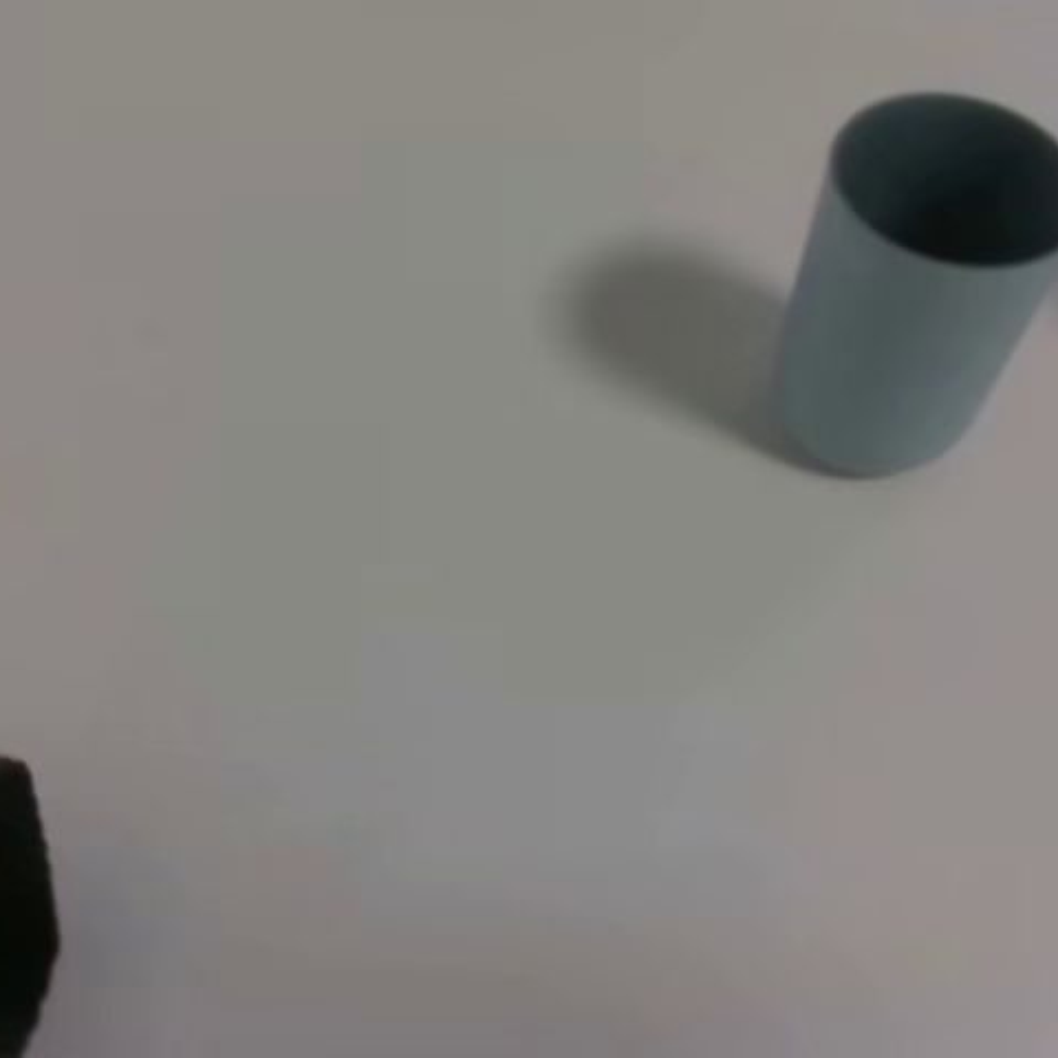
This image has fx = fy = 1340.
the teal cup at x=951, y=210 measured length ... 101 millimeters
width (the teal cup at x=951, y=210) ... 58 millimeters
